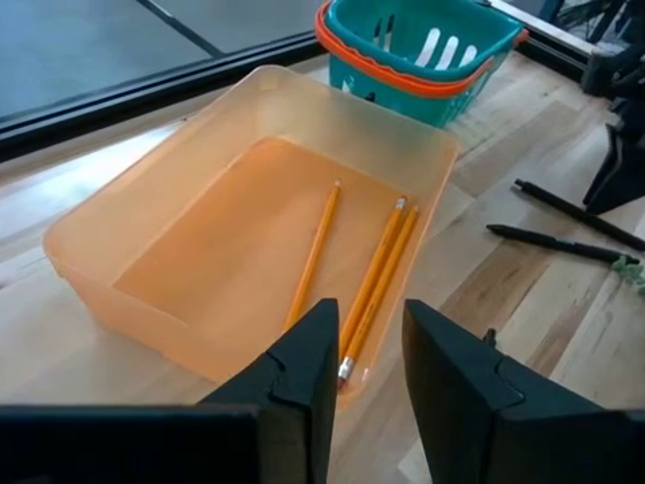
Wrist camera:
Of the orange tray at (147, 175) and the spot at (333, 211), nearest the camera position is the orange tray at (147, 175).
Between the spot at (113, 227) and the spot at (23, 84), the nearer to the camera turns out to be the spot at (113, 227).
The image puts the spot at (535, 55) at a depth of 66.5 centimetres.
